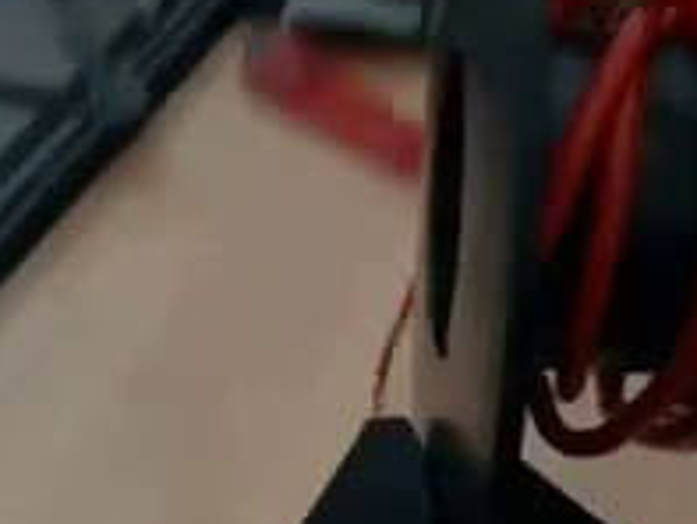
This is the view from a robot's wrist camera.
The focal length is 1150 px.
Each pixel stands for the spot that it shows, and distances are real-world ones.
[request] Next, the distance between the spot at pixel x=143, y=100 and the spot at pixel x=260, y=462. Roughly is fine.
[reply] 0.23 m.
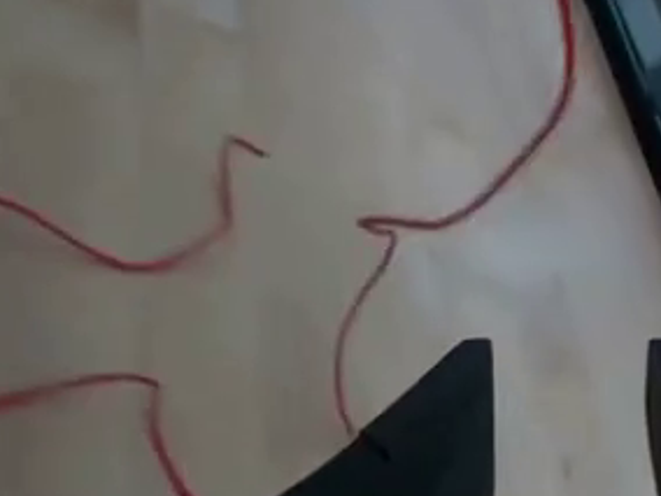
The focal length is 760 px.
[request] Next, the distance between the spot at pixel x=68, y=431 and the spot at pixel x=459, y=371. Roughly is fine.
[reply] 0.18 m.
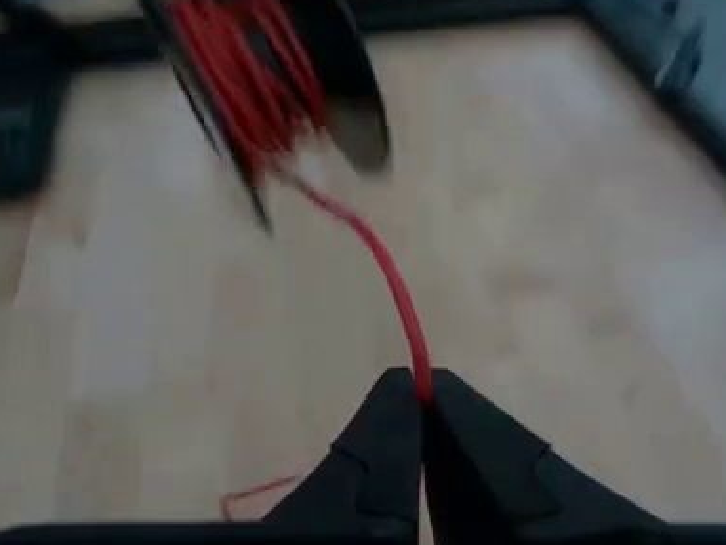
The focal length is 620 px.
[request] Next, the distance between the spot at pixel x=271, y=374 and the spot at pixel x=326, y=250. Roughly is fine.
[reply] 0.11 m.
